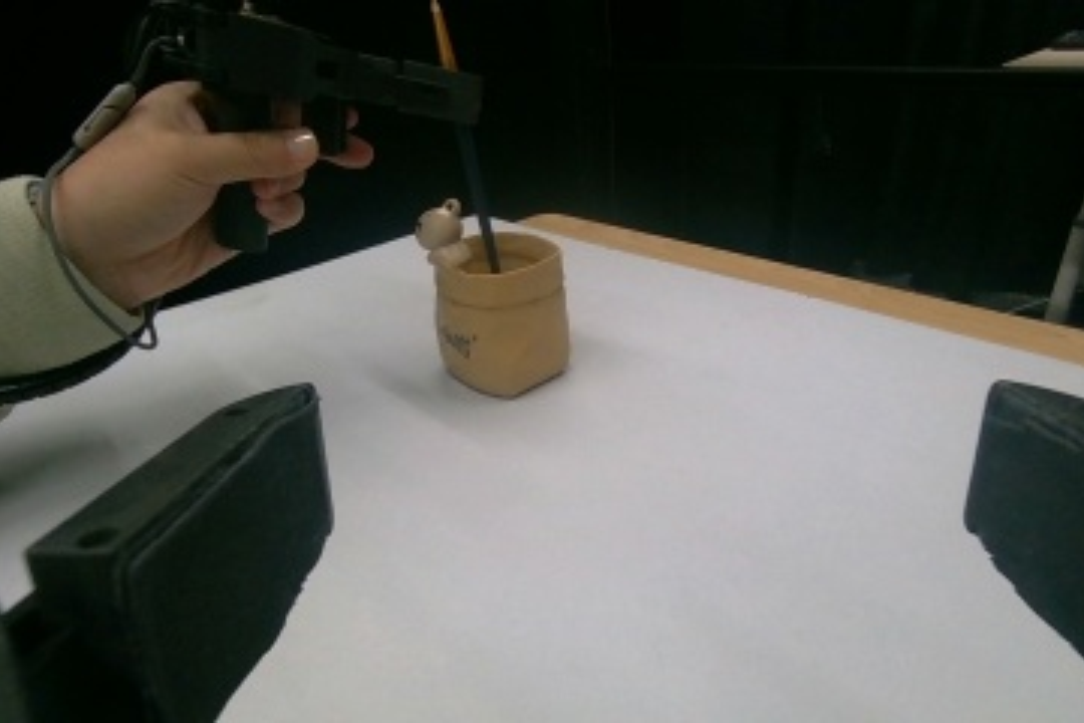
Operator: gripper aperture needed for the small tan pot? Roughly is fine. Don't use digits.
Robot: seven centimetres
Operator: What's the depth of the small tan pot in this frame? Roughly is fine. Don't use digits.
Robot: thirty-six centimetres
